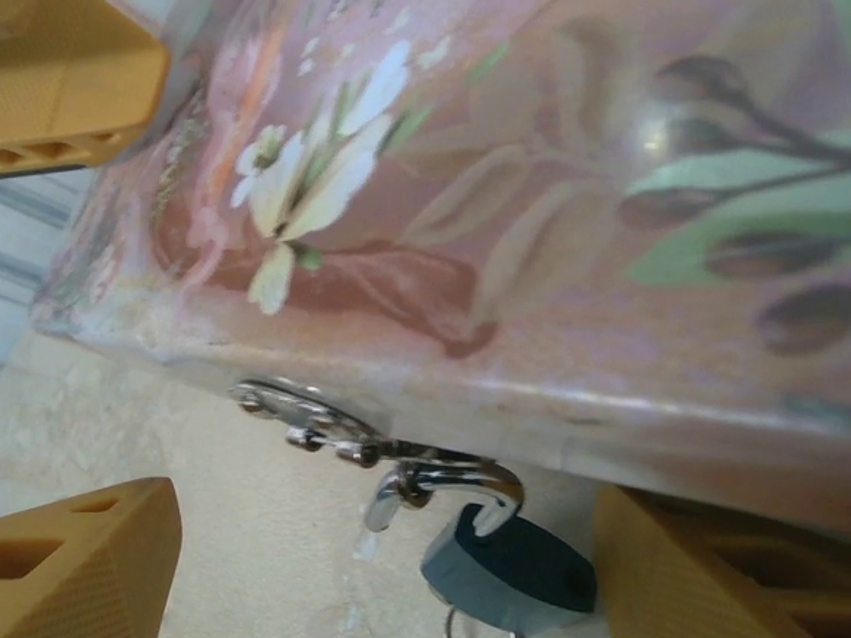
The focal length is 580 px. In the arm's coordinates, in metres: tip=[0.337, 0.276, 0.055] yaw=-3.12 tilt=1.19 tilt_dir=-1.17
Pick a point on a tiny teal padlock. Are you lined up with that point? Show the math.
Tiny teal padlock: pixel (537, 599)
Spot straight below the gripper: (524, 541)
Gap right in the picture ≈ 0.009 m
Gap up in the picture ≈ -0.013 m
Picture right, in the arm's axes = (cos(yaw), sin(yaw)) = (cos(-3.12), sin(-3.12)) = (-1.000, -0.022)
Picture up, in the arm's axes = (-sin(yaw), cos(yaw)) = (0.022, -1.000)
Move = gap right · picture right + gap up · picture up = 0.009 · (-1.000, -0.022) + (-0.013) · (0.022, -1.000) = (-0.009, 0.013) m
New position = tip + move = (0.337, 0.276) + (-0.009, 0.013) = (0.328, 0.289) m
Length of the move = √((-0.009)² + 0.013²) = 0.016 m
Lined up (within 0.02 m)? 0.016 < 0.02, so yes
